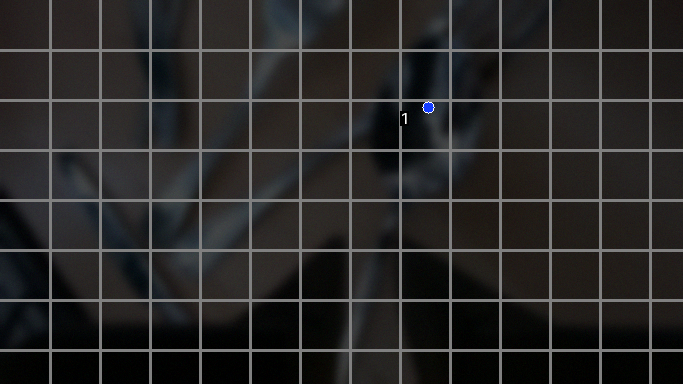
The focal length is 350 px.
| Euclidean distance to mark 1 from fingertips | 2.0 inches |
